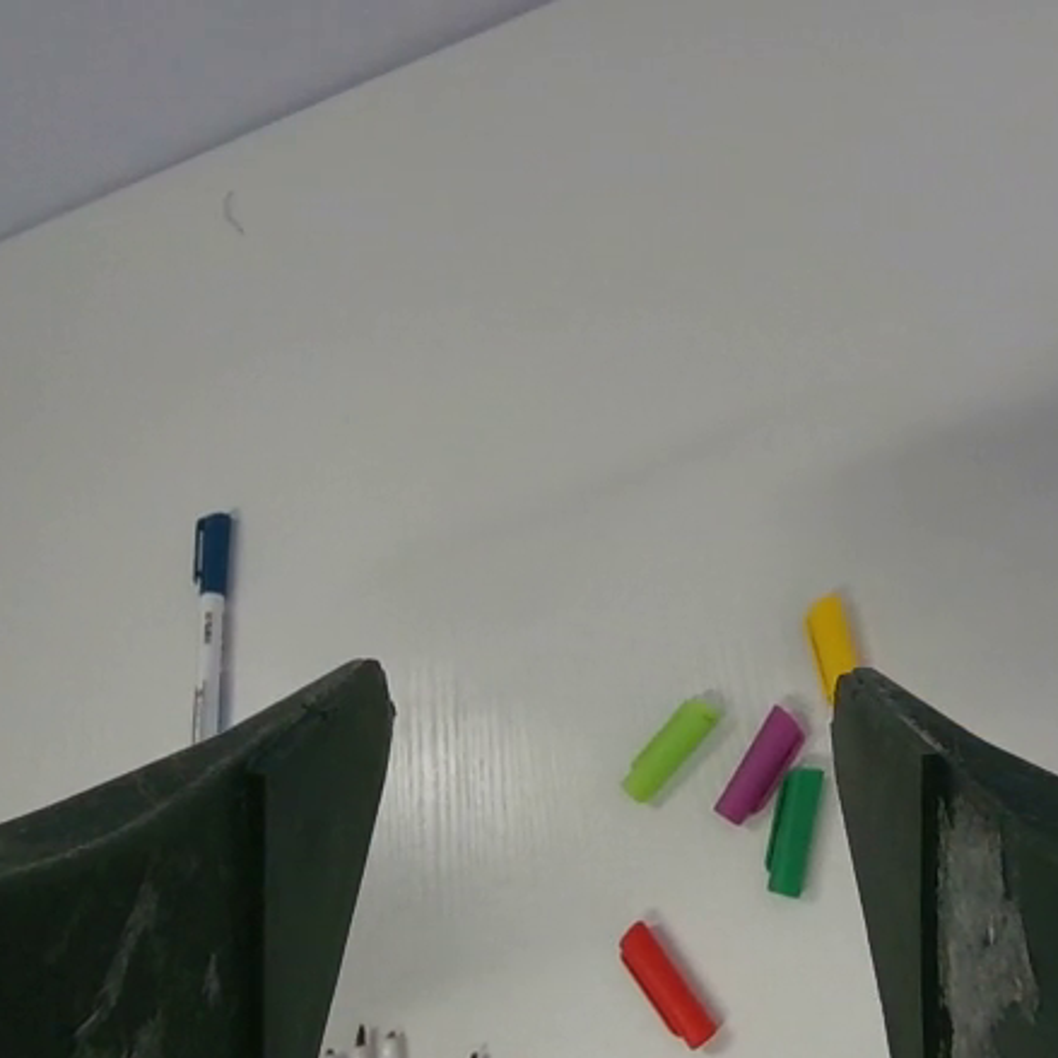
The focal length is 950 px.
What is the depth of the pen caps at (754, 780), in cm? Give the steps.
Physical span ≈ 4.2 cm
Edge pixels: (731, 822), (794, 714)
Span in pixels = √((794 − 731)² + (822 − 714)²) = 125 px
Distance = focal length × physical span / span in pixels = 950 × 4.2 / 125 = 31.9 cm
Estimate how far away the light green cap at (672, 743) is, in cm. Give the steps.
Physical span ≈ 4.3 cm
Edge pixels: (629, 795), (708, 701)
Span in pixels = √((708 − 629)² + (795 − 701)²) = 123 px
Distance = focal length × physical span / span in pixels = 950 × 4.3 / 123 = 33.2 cm
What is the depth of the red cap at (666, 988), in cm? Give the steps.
Physical span ≈ 4.1 cm
Edge pixels: (627, 931), (703, 1042)
Span in pixels = √((703 − 627)² + (1042 − 931)²) = 135 px
Distance = focal length × physical span / span in pixels = 950 × 4.1 / 135 = 28.9 cm
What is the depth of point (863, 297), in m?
0.374
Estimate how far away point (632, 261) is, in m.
0.419
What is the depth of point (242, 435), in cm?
46.3
